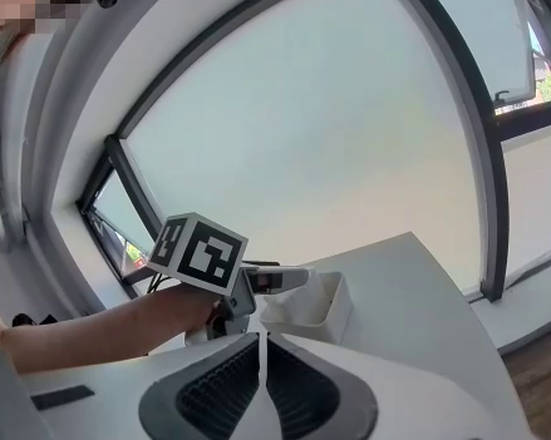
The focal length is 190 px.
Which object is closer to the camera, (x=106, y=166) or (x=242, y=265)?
(x=242, y=265)

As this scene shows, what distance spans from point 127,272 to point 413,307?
1.959 m

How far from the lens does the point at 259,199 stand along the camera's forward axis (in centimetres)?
89.7

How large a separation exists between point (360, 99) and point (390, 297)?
0.719 metres

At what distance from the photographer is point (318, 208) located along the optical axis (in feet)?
2.749

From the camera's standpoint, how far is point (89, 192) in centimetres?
115.8

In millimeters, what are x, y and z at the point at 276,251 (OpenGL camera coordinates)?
(7, -160, -959)

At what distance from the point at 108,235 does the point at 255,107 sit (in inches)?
66.97

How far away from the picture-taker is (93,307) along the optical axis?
108.5cm

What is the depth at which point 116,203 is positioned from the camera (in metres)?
1.201

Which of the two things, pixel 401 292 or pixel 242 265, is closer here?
pixel 242 265

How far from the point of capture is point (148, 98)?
801 mm

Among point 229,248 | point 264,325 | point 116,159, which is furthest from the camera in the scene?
point 116,159

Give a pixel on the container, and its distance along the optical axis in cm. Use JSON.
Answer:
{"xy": [320, 306], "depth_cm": 28.4}

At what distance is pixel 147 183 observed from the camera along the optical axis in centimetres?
104.3

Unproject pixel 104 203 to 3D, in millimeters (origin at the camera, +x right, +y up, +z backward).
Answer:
(-1399, 177, -1242)

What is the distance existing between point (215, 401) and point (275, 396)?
0.130 feet

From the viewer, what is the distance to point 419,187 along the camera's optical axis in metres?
0.693
